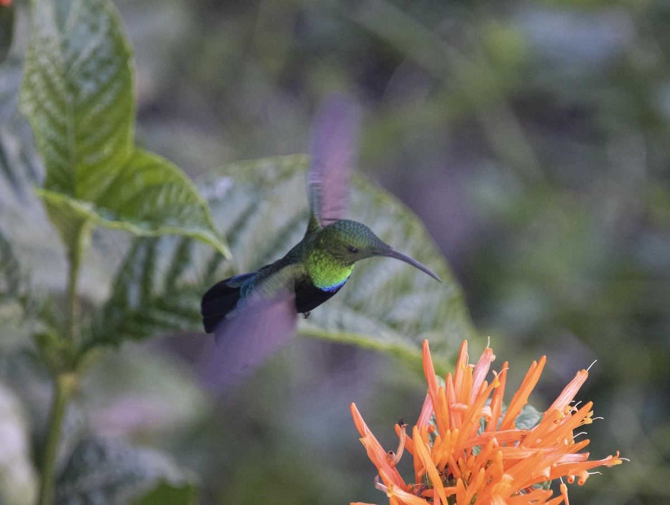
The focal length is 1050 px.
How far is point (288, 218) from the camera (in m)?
0.494
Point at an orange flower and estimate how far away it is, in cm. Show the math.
Pixel: (483, 441)
Endpoints: (365, 447), (616, 452)
Apparent size = √((616 - 365)² + (452 - 447)²) = 251 px
Real size ≈ 8.6 cm
Distance from the camera = focal length · real size / apparent size = 1050 · 8.6 / 251 = 36.0 cm
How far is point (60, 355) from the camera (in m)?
0.460
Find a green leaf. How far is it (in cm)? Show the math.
Pixel: (265, 238)
Endpoints: (128, 255), (458, 287)
Apparent size = √((458 - 128)² + (287 - 255)²) = 332 px
Real size ≈ 15.4 cm
Distance from the camera = focal length · real size / apparent size = 1050 · 15.4 / 332 = 48.7 cm
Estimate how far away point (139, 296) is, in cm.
45.8
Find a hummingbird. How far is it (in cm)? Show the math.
Pixel: (305, 264)
Endpoints: (227, 381), (355, 109)
Apparent size = √((355 - 227)² + (381 - 109)²) = 301 px
Real size ≈ 10.3 cm
Distance from the camera = focal length · real size / apparent size = 1050 · 10.3 / 301 = 35.9 cm
